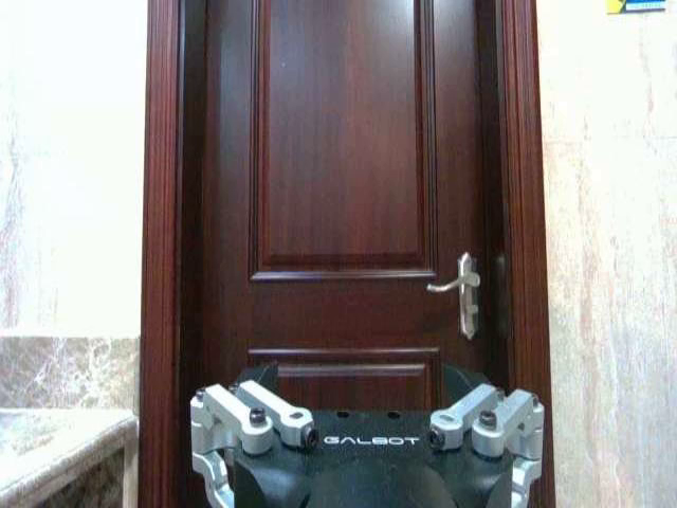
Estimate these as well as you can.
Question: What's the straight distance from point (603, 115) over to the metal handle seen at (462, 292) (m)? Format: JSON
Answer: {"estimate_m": 0.401}

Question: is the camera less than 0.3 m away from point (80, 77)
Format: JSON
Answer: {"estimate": false}

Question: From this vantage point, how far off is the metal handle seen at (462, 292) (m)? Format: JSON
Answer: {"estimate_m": 0.789}

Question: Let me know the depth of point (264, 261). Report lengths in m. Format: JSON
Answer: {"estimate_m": 0.828}

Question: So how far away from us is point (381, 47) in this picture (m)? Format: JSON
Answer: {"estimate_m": 0.858}

